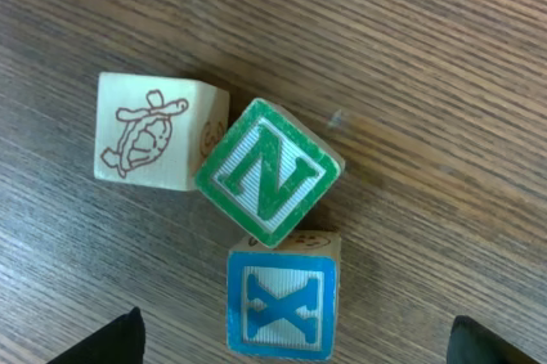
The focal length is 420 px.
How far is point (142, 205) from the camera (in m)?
0.149
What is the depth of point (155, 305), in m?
0.153
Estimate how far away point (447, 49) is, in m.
0.129
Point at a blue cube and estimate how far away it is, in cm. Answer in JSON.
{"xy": [283, 279], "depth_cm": 11.2}
